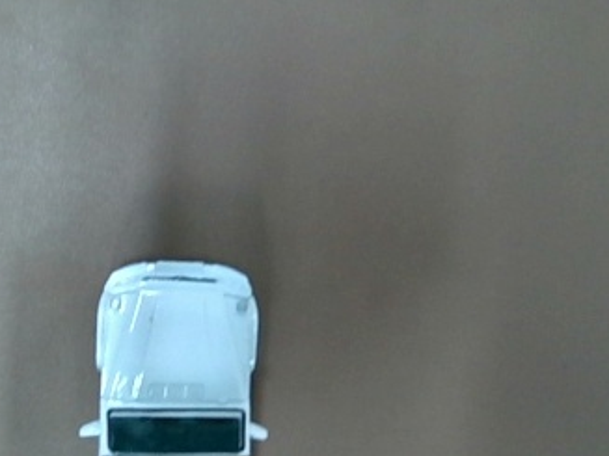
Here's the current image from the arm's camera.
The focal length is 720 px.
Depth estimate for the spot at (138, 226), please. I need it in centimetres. The spot at (138, 226) sits about 24.5 centimetres away.
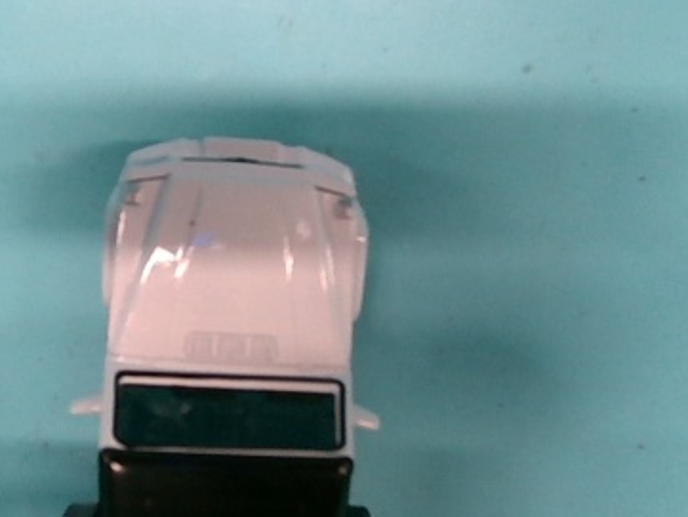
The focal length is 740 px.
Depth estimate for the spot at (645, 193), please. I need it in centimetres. The spot at (645, 193) sits about 17.2 centimetres away.
